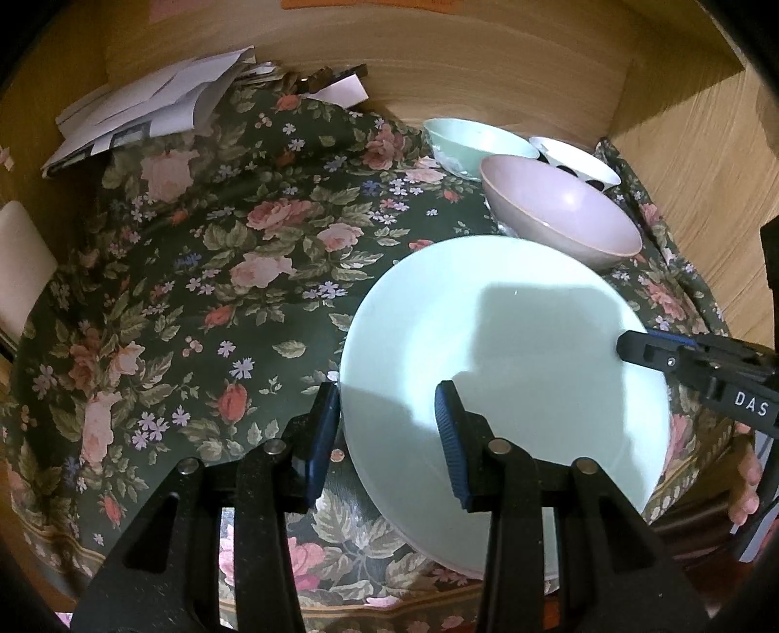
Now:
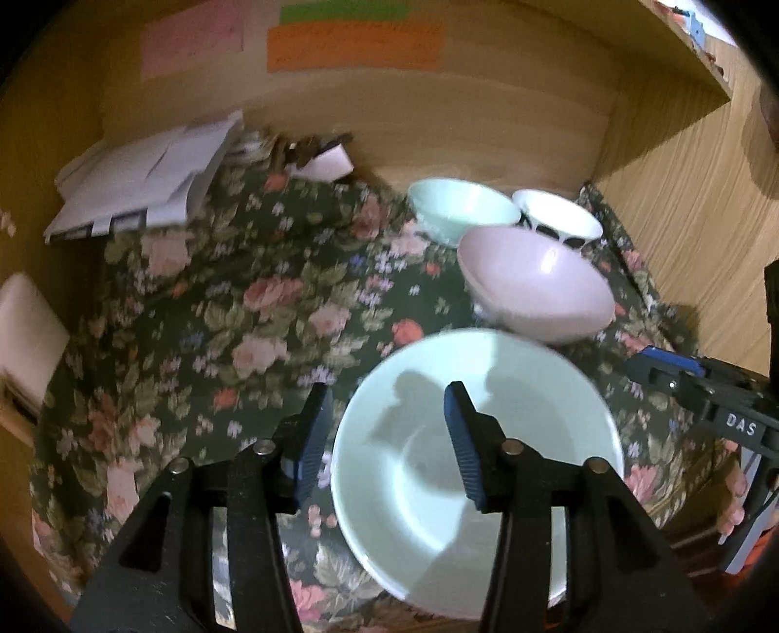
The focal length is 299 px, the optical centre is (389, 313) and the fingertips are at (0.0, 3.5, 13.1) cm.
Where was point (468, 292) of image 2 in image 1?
[491, 213]
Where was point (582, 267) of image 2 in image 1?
[606, 202]
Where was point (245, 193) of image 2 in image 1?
[255, 112]
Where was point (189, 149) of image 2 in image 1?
[198, 71]
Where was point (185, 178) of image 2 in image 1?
[195, 87]
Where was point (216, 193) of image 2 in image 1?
[225, 111]
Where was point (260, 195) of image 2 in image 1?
[271, 113]
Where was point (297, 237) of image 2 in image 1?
[307, 162]
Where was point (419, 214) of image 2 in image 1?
[436, 145]
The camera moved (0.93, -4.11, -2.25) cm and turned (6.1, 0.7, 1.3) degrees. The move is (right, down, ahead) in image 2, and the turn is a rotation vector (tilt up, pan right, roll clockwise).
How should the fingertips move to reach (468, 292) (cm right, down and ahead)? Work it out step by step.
Match in image 1: (491, 213)
Lens distortion: too large to triangulate
Estimated depth ≈ 29.2 cm
Right of the camera ≈ 8.0 cm
Down from the camera ≈ -2.2 cm
From the fingertips = (right, down, depth) − fingertips = (8.0, -2.2, 29.2) − (0.0, 3.5, 13.1) = (8.0, -5.7, 16.1) cm
Between the fingers? no
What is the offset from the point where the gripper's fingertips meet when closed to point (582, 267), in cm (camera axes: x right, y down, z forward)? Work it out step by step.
Match in image 1: (606, 202)
Lens distortion: too large to triangulate
Estimated depth ≈ 26.2 cm
Right of the camera ≈ 20.1 cm
Down from the camera ≈ -4.8 cm
From the fingertips = (right, down, depth) − fingertips = (20.1, -4.8, 26.2) − (0.0, 3.5, 13.1) = (20.1, -8.3, 13.1) cm
Between the fingers? no
